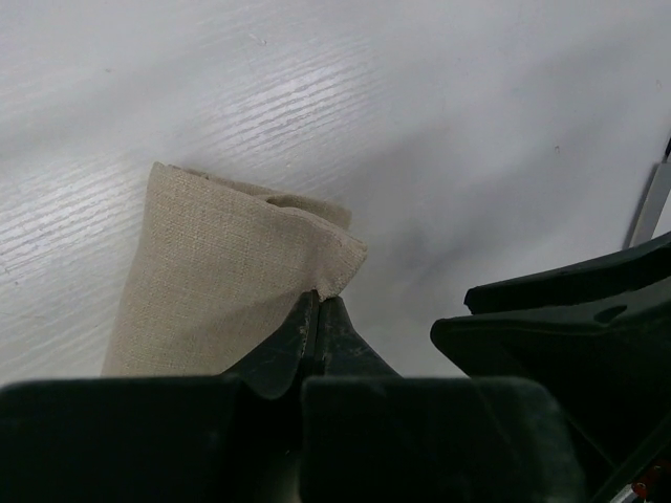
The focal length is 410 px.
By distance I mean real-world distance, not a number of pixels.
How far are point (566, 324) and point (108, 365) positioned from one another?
6.85 inches

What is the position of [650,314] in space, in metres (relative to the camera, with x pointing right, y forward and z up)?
(0.076, 0.099, -0.014)

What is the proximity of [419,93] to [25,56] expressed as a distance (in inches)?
6.51

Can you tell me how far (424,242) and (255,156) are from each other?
9.8 centimetres

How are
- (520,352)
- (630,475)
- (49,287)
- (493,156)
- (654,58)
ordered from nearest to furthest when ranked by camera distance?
(630,475) → (520,352) → (49,287) → (493,156) → (654,58)

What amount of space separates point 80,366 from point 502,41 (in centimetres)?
25.8

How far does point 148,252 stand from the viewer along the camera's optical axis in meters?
0.160

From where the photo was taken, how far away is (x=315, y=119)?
18.9 centimetres

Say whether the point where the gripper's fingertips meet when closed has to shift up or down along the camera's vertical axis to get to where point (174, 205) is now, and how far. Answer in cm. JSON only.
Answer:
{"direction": "up", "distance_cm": 3.6}

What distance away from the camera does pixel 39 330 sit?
16.4cm

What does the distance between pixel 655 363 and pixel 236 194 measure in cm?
14.0

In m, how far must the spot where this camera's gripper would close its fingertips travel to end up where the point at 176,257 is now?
0.060

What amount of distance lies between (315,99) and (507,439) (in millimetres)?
180

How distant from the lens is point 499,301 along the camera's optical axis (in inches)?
7.11

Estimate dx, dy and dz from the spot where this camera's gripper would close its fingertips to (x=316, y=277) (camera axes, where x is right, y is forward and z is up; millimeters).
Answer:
(-2, 0, 9)

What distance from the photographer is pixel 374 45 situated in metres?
0.193

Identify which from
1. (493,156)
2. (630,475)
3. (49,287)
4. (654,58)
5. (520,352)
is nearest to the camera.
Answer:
(630,475)

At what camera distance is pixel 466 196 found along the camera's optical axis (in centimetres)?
22.4

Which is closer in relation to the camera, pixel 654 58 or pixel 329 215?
pixel 329 215

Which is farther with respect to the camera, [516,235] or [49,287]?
[516,235]

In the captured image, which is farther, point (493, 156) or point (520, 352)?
point (493, 156)

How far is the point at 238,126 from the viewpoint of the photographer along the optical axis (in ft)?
0.584

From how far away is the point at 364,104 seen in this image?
19.6 cm

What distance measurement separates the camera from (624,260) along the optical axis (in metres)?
0.140

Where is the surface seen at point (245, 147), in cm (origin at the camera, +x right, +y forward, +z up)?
(-4.1, 18.0, 4.8)

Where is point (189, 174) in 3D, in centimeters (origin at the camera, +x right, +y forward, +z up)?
(-5.7, 15.6, 3.2)

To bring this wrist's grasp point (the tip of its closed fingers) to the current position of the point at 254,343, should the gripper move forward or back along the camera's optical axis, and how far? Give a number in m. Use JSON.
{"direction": "forward", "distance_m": 0.019}
